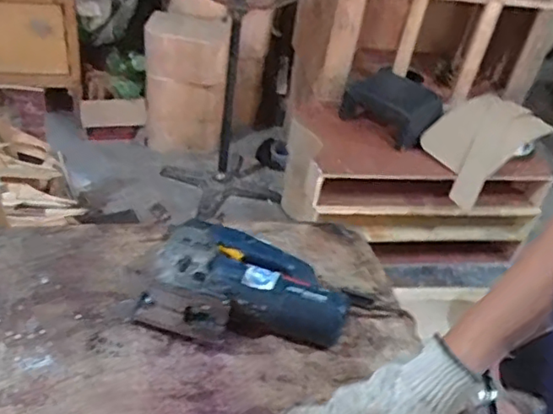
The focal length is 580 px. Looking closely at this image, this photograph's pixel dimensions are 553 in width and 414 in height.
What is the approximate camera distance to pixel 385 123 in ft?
6.023

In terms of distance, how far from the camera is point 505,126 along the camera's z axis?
1818 mm

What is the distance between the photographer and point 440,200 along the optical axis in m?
1.751

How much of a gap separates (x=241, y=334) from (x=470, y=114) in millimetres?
1407

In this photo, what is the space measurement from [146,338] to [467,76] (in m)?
1.699

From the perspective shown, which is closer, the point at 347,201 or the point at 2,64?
the point at 347,201

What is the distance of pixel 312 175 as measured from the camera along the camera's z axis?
1.800 metres

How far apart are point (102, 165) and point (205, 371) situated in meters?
1.662

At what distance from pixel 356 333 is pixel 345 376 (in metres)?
0.074

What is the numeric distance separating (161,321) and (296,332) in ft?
0.520

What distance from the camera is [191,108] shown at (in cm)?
219.5

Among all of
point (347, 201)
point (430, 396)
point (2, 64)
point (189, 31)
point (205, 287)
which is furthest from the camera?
point (2, 64)

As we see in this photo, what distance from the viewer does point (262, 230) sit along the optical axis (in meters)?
0.847

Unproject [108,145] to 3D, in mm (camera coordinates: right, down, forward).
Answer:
(-643, -228, 2232)

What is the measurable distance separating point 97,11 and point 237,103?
0.576 metres

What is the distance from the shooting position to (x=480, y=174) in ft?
5.800

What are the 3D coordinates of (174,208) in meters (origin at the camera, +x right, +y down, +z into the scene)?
(-0.353, 0.010, 1.995)

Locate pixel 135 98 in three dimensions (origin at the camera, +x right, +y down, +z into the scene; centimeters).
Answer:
(-53.6, -40.2, 224.6)

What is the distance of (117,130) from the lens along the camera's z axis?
7.326 feet

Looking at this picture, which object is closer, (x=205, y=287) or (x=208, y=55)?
(x=205, y=287)

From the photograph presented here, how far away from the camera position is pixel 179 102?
219.1 centimetres

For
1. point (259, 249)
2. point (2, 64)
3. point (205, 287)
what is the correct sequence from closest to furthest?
point (205, 287)
point (259, 249)
point (2, 64)
